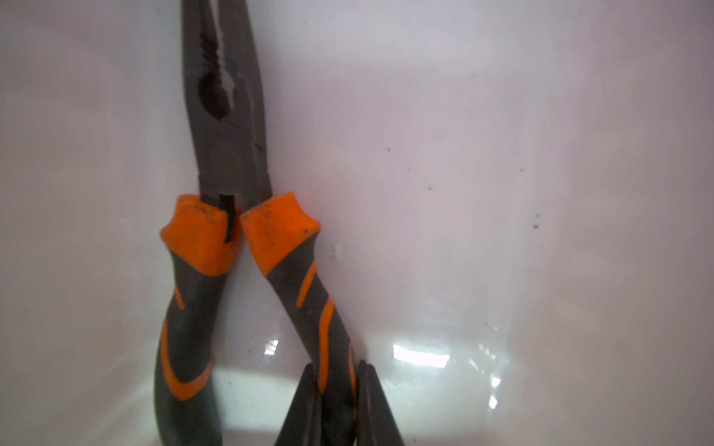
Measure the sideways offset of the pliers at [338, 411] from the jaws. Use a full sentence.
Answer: The lateral move that lines the hand up with the pliers at [338, 411] is 0.003 m left.
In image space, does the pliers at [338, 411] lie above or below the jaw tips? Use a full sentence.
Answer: The pliers at [338, 411] appears below the jaw tips in the photo.
